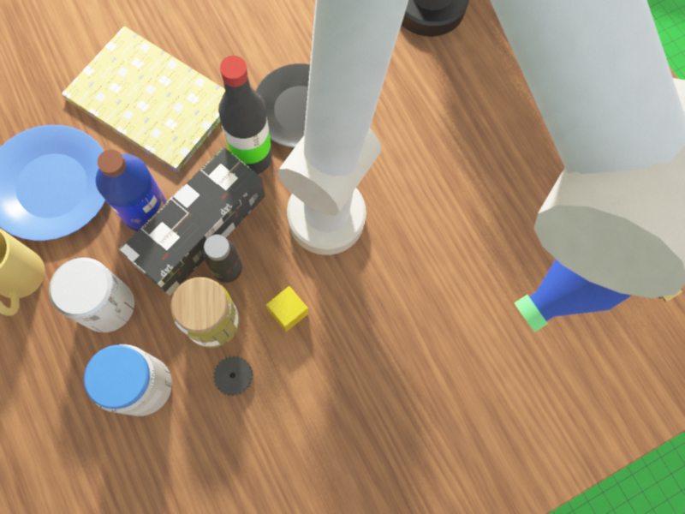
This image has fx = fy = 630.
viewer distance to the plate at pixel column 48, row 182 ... 90.3 centimetres
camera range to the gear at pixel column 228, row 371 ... 82.8 centimetres
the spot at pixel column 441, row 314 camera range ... 87.9 centimetres
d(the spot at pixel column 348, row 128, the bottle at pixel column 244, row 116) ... 24.3 centimetres
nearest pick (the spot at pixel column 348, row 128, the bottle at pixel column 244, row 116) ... the spot at pixel column 348, row 128
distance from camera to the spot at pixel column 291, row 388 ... 84.0 centimetres
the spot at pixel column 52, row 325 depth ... 84.9 centimetres
